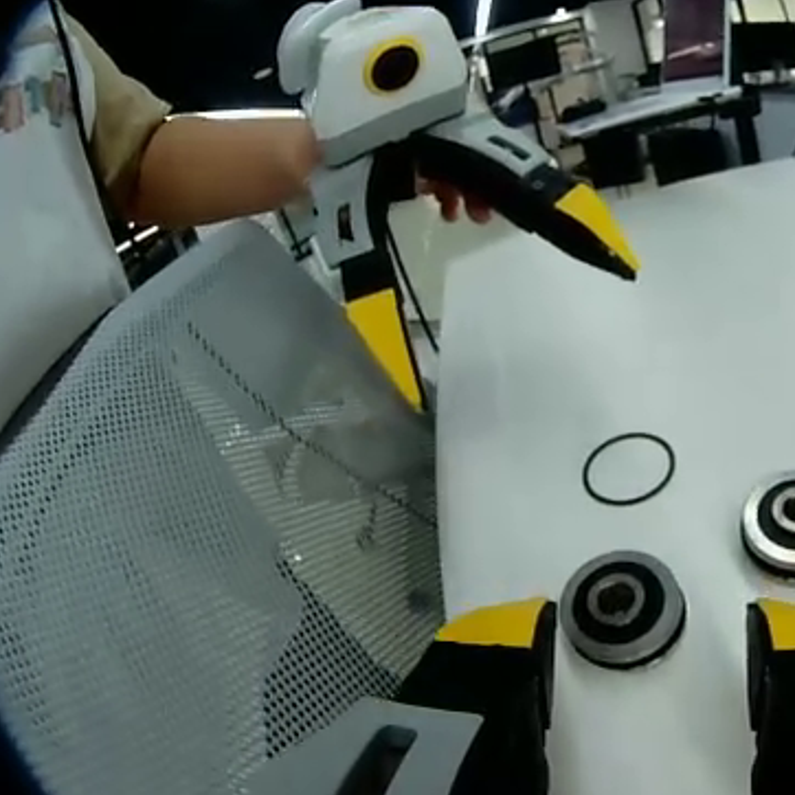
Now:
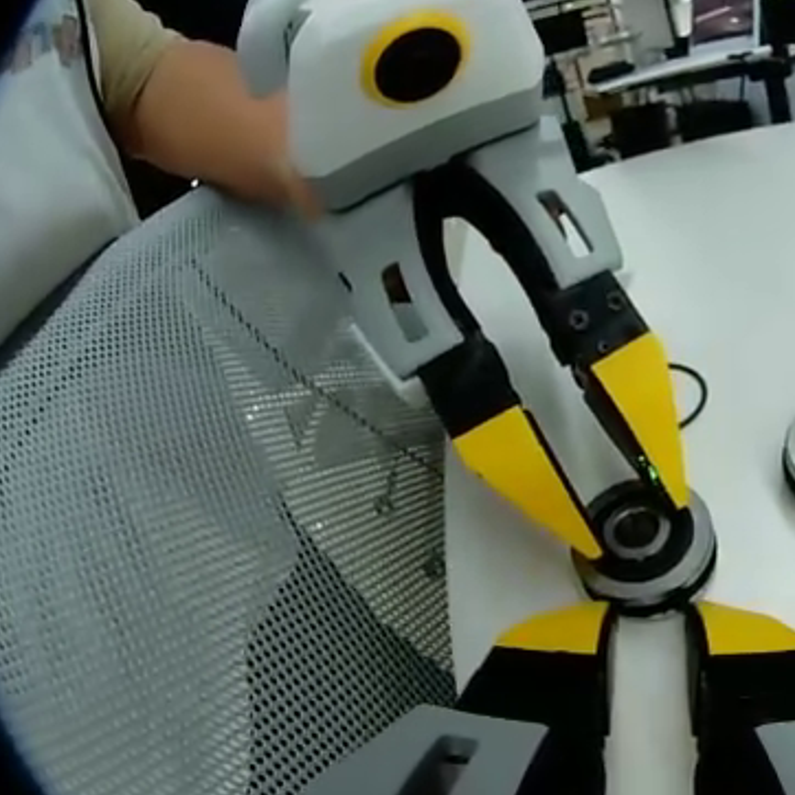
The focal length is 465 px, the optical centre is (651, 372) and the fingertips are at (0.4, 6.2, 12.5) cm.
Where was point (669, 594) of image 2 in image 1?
[646, 654]
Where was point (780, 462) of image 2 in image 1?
[739, 532]
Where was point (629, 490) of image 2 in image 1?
[609, 562]
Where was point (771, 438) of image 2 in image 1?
[733, 504]
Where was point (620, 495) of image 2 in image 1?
[602, 566]
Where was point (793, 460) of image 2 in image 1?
[749, 532]
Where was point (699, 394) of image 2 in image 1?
[667, 461]
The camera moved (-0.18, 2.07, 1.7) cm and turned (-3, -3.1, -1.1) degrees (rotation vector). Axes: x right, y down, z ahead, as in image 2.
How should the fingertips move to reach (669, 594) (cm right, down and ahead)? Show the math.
In image 1: (646, 654)
Lens distortion: too large to triangulate
Depth ≈ 11.5 cm
Right of the camera ≈ 0.5 cm
Down from the camera ≈ 6.0 cm
Offset = (right, down, depth) − fingertips = (0.5, 6.0, 11.5) − (0.4, 6.2, 12.5) = (0.1, -0.2, -1.0) cm
Between the fingers? yes
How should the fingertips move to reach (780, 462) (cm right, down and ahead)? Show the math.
In image 1: (739, 532)
Lens distortion: too large to triangulate
Depth ≈ 15.8 cm
Right of the camera ≈ 4.6 cm
Down from the camera ≈ 3.2 cm
Offset = (right, down, depth) − fingertips = (4.6, 3.2, 15.8) − (0.4, 6.2, 12.5) = (4.2, -3.0, 3.3) cm
Between the fingers? no
